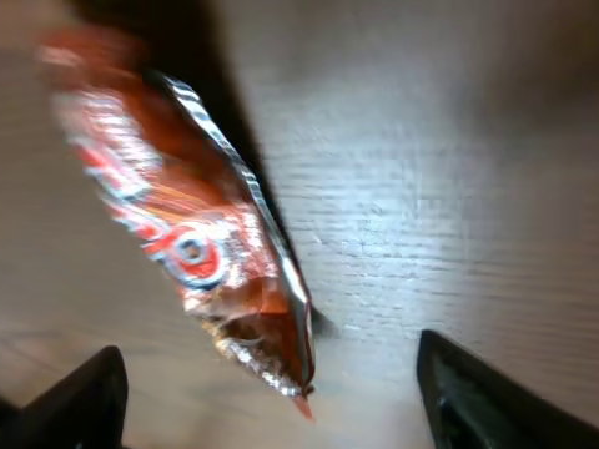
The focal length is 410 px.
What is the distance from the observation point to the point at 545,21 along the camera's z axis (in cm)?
9.1

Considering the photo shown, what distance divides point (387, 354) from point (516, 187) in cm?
9.3

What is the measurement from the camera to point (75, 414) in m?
0.07

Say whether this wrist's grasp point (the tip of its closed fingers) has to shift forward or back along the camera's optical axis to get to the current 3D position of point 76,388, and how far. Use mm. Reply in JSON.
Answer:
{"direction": "back", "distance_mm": 27}

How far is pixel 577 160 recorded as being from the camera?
0.352 feet

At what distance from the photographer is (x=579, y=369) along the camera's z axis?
15.2 centimetres

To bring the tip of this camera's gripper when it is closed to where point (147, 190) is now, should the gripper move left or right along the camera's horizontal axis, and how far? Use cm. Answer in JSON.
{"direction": "left", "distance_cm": 3.7}

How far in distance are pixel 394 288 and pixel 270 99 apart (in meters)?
0.08

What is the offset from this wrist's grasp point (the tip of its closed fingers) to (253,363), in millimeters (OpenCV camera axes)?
(-8, 20, 64)

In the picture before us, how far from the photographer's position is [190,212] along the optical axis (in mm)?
126

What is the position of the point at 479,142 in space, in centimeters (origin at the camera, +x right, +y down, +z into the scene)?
(4.7, -2.1, 11.1)

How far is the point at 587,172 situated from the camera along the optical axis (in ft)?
0.36

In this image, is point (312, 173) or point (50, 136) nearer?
point (312, 173)

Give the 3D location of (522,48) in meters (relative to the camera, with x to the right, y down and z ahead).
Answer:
(0.049, -0.039, 0.095)

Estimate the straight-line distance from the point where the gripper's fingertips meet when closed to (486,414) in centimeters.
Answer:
4.8

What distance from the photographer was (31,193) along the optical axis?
0.18 meters

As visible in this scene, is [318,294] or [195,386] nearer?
[318,294]

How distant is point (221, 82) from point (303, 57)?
1.05 inches

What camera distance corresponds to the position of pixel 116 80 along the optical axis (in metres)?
0.10

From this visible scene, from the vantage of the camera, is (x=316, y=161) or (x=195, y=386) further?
(x=195, y=386)

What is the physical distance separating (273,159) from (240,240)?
0.096ft

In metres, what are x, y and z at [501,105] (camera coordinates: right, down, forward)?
(0.049, -0.029, 0.104)

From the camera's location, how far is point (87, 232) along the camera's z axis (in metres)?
0.18

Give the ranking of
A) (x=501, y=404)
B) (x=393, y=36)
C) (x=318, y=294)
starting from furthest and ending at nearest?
1. (x=318, y=294)
2. (x=393, y=36)
3. (x=501, y=404)

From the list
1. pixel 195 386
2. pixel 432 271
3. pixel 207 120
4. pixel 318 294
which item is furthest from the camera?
pixel 195 386

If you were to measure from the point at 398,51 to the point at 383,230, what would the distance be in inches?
2.24

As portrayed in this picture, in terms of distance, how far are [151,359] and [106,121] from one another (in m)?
0.19
